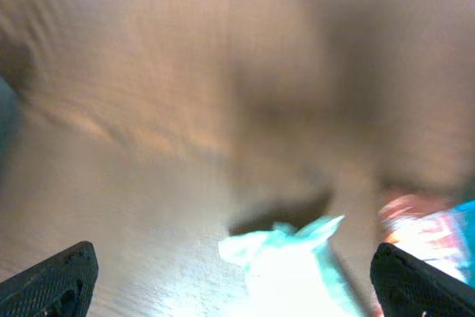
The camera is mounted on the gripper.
Projected onto the approach axis, the distance from the fingertips to the green packet comes to nine centimetres.
To bring the tool in line with the green packet, nudge it right.
